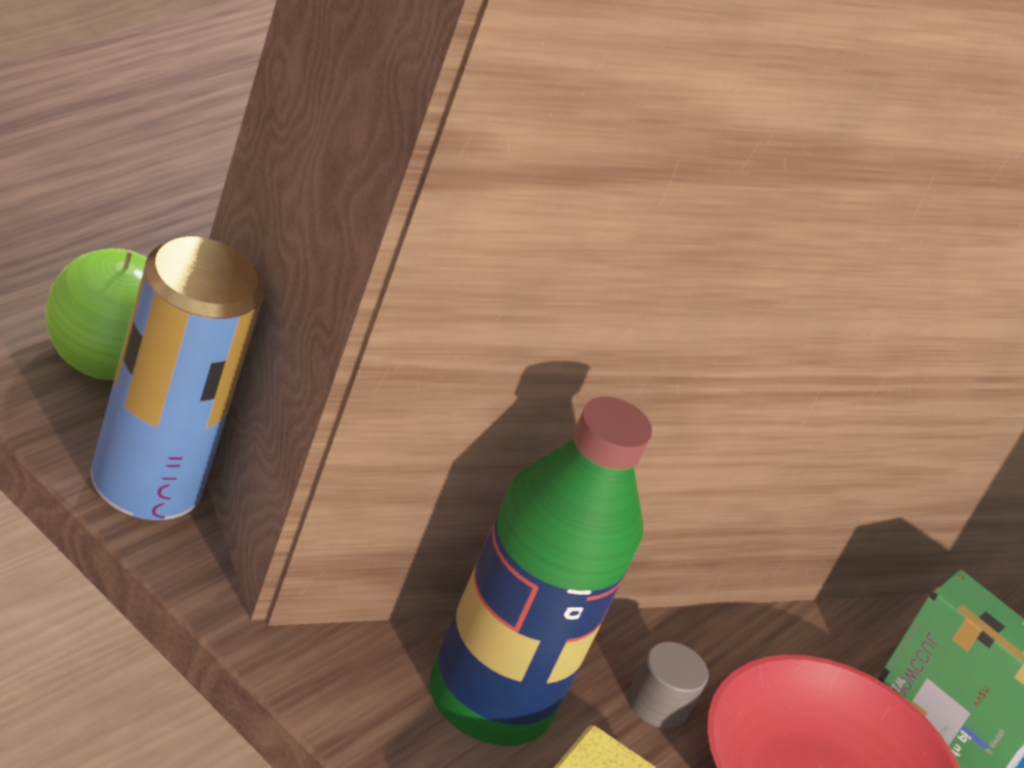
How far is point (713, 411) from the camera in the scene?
99.4 cm

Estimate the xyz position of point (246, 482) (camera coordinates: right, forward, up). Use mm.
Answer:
(-121, 1002, -45)

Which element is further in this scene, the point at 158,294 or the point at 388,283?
the point at 158,294

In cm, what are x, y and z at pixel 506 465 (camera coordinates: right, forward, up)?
(-0.2, 97.3, -3.6)

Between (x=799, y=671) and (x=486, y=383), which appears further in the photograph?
(x=799, y=671)

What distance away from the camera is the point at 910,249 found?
96.1cm

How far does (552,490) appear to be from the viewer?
91.1 cm

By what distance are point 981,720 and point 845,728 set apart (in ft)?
0.210

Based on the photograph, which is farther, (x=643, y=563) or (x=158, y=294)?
(x=643, y=563)

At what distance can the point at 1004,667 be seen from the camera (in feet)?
3.344

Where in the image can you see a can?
(176,377)

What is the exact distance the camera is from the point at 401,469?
952 mm

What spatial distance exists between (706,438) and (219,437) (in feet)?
0.735

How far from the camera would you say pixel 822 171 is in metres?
0.909

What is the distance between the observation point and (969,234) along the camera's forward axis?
967 mm

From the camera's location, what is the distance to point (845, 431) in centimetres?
103.7

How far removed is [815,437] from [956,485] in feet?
0.347

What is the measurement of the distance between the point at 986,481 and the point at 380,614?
1.039 ft

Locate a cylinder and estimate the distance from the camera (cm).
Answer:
[668,685], 100.8 cm
